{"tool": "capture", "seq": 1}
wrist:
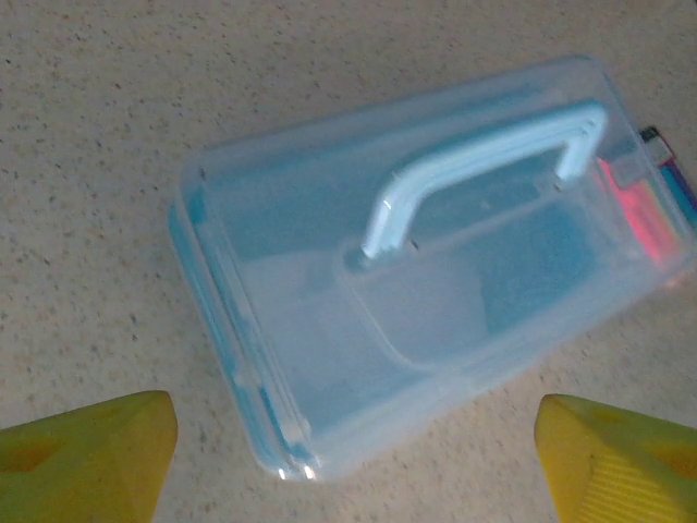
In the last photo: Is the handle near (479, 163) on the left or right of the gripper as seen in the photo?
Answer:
Right
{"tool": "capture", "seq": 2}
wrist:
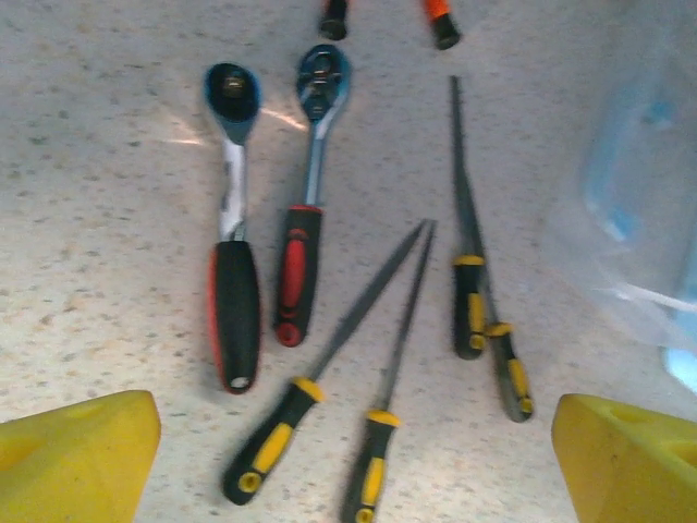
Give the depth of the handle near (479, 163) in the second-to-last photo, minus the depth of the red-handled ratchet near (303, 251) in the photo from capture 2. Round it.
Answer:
-0.04 metres
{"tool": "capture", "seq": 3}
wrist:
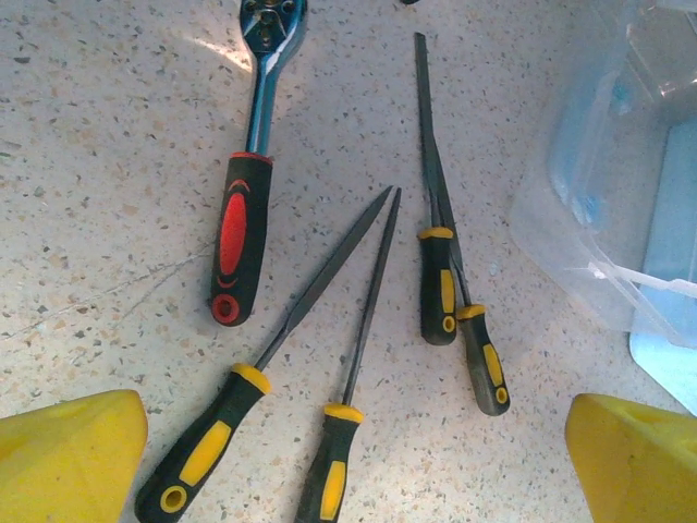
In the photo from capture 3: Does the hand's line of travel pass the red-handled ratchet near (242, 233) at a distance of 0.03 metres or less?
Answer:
No
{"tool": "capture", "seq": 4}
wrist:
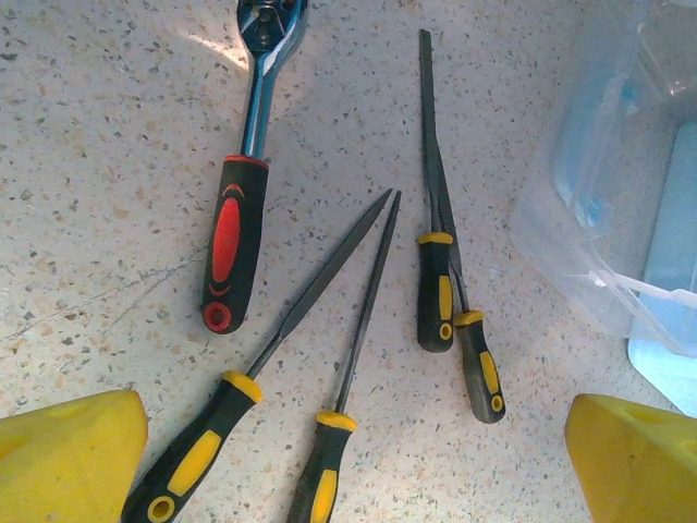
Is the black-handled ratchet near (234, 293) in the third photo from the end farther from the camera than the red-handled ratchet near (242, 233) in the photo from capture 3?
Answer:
Yes
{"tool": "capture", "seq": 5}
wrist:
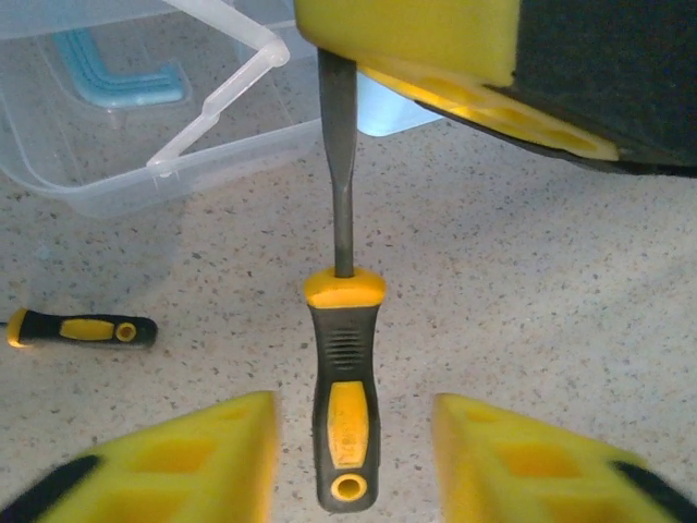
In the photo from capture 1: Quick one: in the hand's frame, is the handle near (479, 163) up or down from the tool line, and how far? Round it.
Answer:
0.03 metres up
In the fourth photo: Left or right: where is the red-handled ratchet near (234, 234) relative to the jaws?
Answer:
Left
